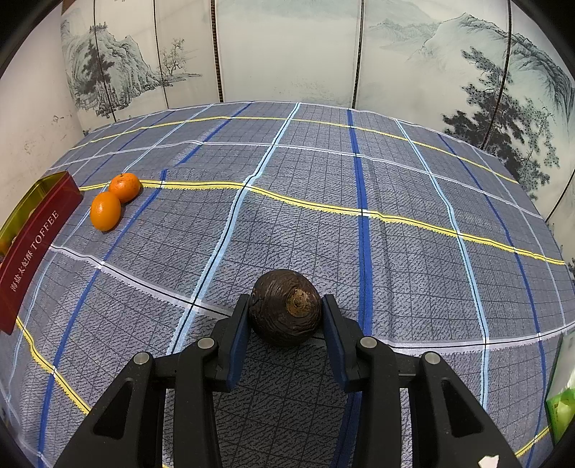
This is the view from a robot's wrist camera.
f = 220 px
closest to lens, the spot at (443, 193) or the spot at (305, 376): The spot at (305, 376)
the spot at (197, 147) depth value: 26 cm
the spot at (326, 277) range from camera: 14 cm
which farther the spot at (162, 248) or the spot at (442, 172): The spot at (442, 172)
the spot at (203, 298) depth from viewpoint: 13 cm
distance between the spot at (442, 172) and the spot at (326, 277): 24 cm
